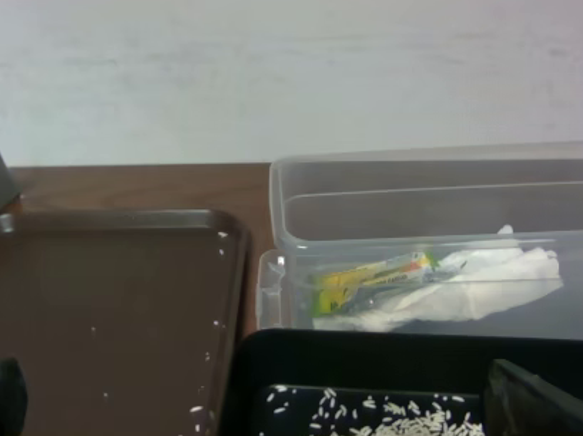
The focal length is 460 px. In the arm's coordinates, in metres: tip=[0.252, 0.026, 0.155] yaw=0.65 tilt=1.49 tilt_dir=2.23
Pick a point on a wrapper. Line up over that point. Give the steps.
Wrapper: pixel (479, 284)
Spot straight below the gripper: below the image
Gap right in the image ≈ 0.151 m
Gap up in the image ≈ 0.200 m
Image right, in the arm's axes = (cos(yaw), sin(yaw)) = (cos(0.65), sin(0.65)) = (0.796, 0.605)
Image up, in the arm's axes = (-sin(yaw), cos(yaw)) = (-0.605, 0.796)
Move = gap right * image right + gap up * image up = 0.151 * (0.796, 0.605) + 0.200 * (-0.605, 0.796) = (-0.001, 0.251) m
New position = tip + move = (0.252, 0.026) + (-0.001, 0.251) = (0.251, 0.277) m
Length of the move = sqrt((-0.001)^2 + 0.251^2) = 0.251 m
Already lined up (within 0.02 m)? 0.251 >= 0.02, so no
